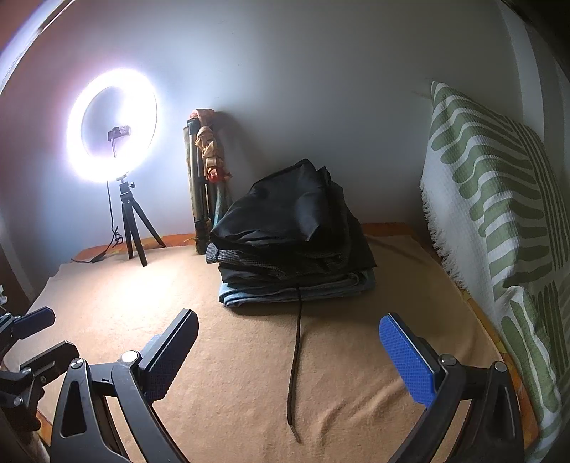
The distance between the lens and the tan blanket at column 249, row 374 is 24.2 cm.
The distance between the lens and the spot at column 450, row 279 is 35.2 cm.
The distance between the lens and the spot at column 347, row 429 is 17.4 cm.
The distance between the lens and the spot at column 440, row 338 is 25.4 cm.
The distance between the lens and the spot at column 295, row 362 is 25.4 cm.
